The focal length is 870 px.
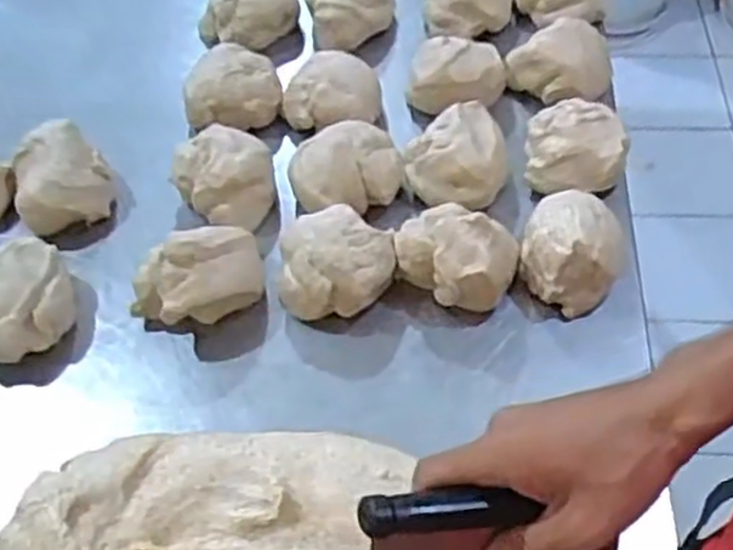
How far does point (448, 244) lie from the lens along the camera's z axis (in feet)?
2.25

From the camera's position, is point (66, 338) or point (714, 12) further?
point (714, 12)

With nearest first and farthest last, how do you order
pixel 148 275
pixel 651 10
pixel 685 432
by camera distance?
pixel 685 432, pixel 148 275, pixel 651 10

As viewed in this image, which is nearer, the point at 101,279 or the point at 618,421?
the point at 618,421

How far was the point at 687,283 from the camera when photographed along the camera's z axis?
167.7 centimetres

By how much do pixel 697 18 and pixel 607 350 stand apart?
5.510 feet

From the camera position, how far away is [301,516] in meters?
0.55

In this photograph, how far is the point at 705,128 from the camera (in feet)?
6.27

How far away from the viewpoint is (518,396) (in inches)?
25.82

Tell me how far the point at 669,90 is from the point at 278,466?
65.27 inches

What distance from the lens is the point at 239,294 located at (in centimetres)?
70.2

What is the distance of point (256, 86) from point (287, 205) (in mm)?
120

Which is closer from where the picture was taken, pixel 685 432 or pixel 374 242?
pixel 685 432

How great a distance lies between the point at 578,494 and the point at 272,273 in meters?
0.39

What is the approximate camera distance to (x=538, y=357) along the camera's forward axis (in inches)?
26.66

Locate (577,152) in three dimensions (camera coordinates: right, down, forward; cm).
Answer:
(18.6, -10.8, 75.8)

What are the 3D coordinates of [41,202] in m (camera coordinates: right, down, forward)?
(-0.275, -0.062, 0.759)

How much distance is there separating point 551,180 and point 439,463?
0.39m

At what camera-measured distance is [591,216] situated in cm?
70.4

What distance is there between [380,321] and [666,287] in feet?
3.62

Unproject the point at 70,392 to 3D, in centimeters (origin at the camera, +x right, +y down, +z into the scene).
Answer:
(-22.7, 9.1, 68.5)

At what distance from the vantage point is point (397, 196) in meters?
0.80

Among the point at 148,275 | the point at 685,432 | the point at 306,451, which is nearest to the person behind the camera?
the point at 685,432
